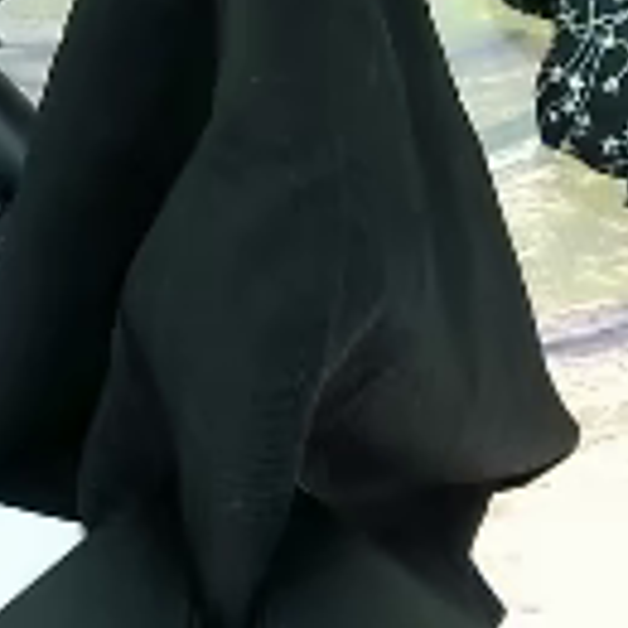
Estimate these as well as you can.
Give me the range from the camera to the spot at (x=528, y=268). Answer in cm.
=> The z-distance from the camera to the spot at (x=528, y=268) is 58.5 cm.
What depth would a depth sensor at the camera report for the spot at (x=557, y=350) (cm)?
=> In camera coordinates, the spot at (x=557, y=350) has a depth of 55.3 cm.
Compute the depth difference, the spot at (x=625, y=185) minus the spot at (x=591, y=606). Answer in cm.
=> Compared with the spot at (x=591, y=606), the spot at (x=625, y=185) is farther from the lens by 12.9 cm.
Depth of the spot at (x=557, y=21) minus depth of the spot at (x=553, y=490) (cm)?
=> The depth gap between the spot at (x=553, y=490) and the farther spot at (x=557, y=21) is 11.3 cm.
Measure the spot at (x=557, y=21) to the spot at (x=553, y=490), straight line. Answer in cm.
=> The estimated distance from the spot at (x=553, y=490) to the spot at (x=557, y=21) is 26.5 cm.
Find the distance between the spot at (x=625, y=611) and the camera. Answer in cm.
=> By my estimate, the spot at (x=625, y=611) is 47.4 cm from the camera.
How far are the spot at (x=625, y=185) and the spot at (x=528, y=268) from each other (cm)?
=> Straight-line distance, the spot at (x=625, y=185) to the spot at (x=528, y=268): 7.3 cm.
